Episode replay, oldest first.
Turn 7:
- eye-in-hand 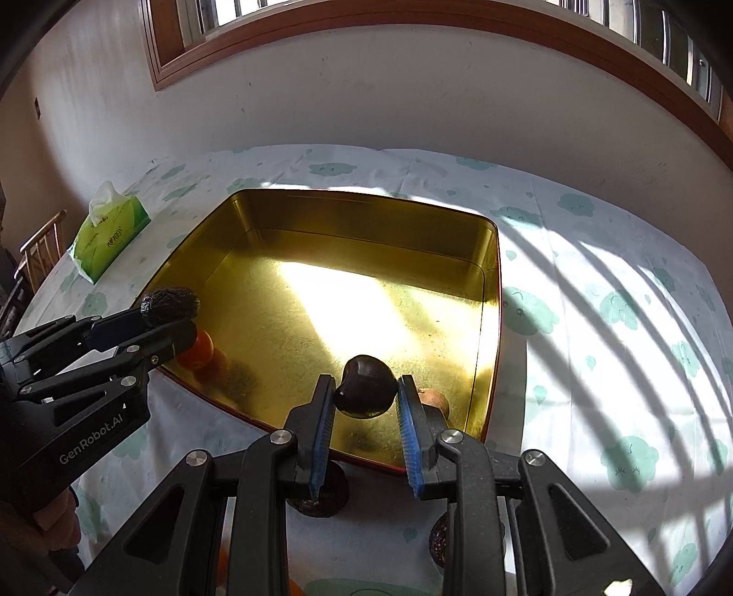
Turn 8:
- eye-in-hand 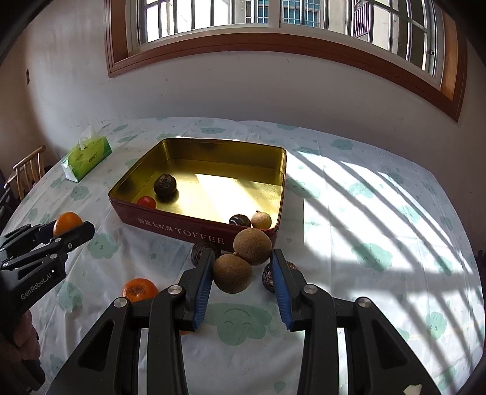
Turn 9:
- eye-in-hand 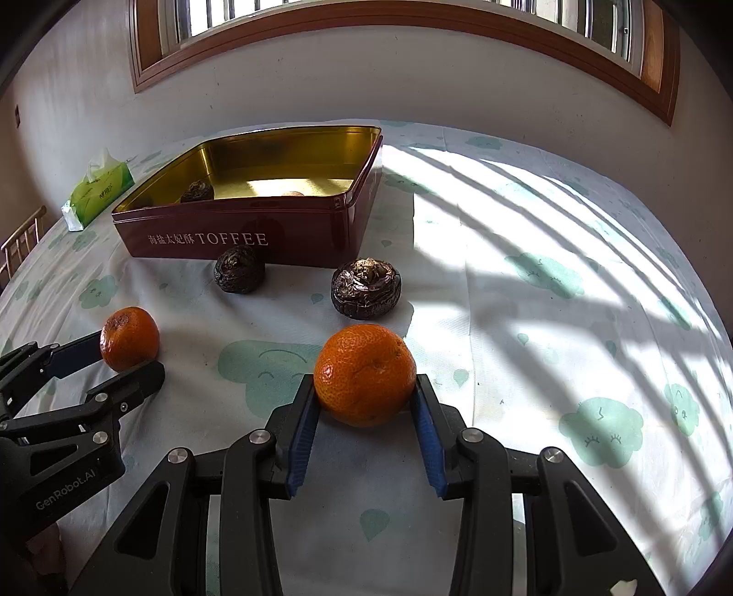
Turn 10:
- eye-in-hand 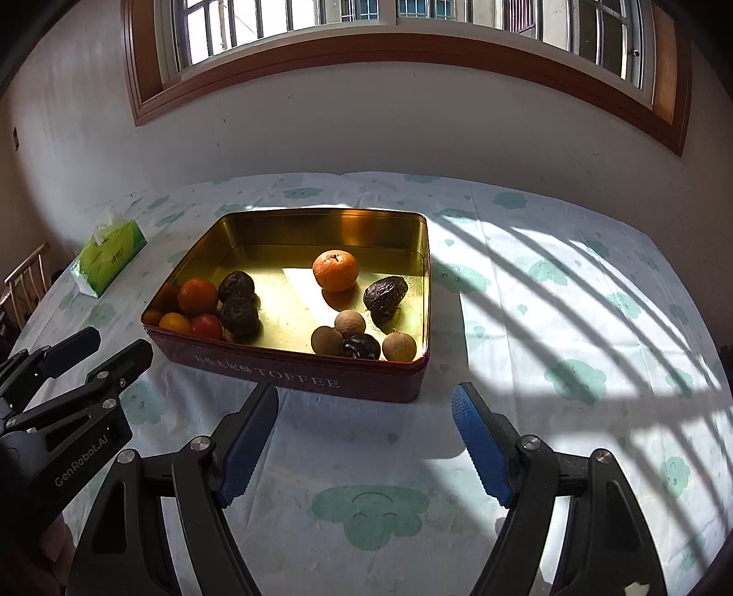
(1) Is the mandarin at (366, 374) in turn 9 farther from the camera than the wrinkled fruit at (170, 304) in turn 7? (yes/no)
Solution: No.
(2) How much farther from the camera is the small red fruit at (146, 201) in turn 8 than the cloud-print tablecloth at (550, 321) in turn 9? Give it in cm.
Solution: 9.0 cm.
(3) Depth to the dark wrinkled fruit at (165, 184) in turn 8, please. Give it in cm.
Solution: Around 27.0 cm.
